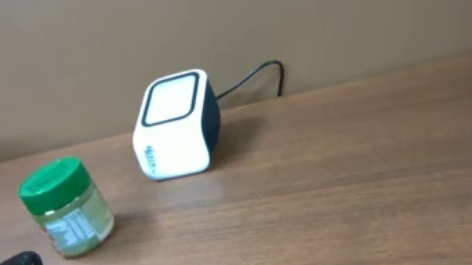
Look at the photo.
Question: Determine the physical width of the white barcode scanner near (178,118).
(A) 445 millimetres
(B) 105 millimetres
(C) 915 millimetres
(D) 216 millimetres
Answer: B

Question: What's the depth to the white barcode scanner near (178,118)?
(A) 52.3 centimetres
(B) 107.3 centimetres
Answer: A

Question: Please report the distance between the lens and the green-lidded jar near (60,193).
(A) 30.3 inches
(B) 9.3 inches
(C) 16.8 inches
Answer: C

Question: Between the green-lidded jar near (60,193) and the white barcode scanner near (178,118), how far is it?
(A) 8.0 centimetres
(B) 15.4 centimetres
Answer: B

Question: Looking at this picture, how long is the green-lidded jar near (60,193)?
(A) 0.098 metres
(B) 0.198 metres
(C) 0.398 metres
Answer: A

